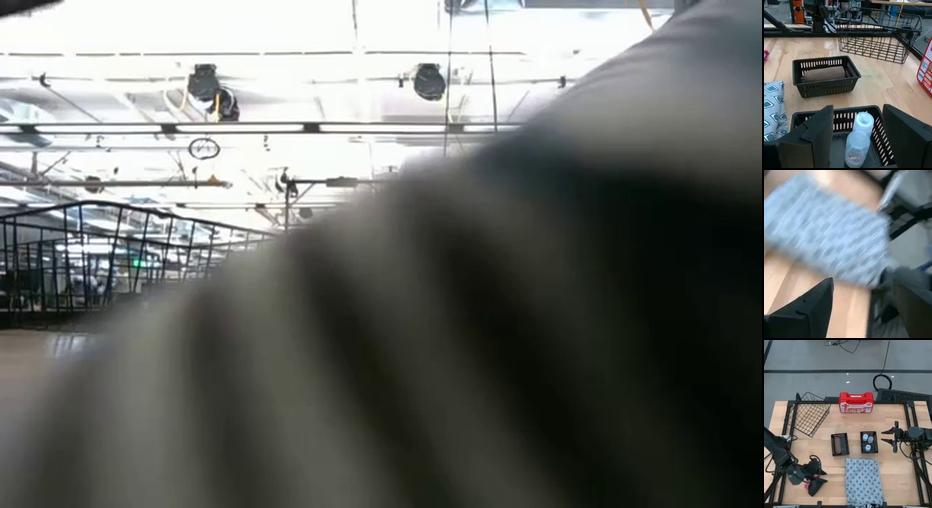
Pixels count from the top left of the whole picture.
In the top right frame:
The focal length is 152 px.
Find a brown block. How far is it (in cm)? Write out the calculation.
Pixel: (824, 74)
Endpoints: (804, 77), (844, 72)
Size in pixels = sqrt((844 - 804)^2 + (77 - 72)^2) = 40 px
Real size: about 10.6 cm
Depth = focal length * real size / size in pixels = 152 * 10.6 / 40 = 40.3 cm
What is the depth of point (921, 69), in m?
0.418
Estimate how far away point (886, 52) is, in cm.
59.9
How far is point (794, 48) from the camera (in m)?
0.585
